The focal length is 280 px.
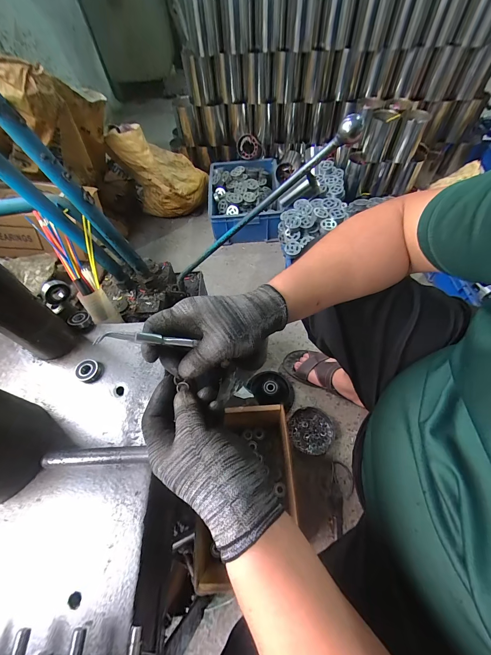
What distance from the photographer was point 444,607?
25.6cm

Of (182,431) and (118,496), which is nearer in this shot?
(182,431)

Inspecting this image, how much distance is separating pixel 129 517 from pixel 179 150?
1.568m

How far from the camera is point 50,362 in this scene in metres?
0.443

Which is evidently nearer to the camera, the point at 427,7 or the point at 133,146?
the point at 133,146

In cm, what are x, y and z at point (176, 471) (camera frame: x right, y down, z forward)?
(-5.9, 12.3, 23.8)

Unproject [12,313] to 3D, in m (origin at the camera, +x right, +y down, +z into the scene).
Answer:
(-0.301, -0.017, 0.359)

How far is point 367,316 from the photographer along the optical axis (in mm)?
452

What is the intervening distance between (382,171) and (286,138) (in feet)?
2.087

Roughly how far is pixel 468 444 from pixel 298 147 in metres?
1.553

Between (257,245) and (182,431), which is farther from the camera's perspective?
(257,245)

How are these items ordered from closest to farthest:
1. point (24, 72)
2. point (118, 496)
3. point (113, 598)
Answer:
point (113, 598), point (118, 496), point (24, 72)

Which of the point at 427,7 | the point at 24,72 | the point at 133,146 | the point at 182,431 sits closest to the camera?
the point at 182,431

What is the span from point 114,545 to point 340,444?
0.618 meters

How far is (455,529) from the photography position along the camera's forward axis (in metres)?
0.241

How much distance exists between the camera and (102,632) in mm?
278

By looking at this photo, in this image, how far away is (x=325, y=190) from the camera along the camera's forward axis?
1.083 meters

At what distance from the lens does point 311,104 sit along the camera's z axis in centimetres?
125.7

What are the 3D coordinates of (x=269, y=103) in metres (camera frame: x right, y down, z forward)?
(0.108, -0.988, 1.225)

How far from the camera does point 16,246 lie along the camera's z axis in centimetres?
81.8

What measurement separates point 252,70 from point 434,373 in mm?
1374

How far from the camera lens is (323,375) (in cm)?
83.5

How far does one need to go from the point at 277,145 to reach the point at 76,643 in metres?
1.654
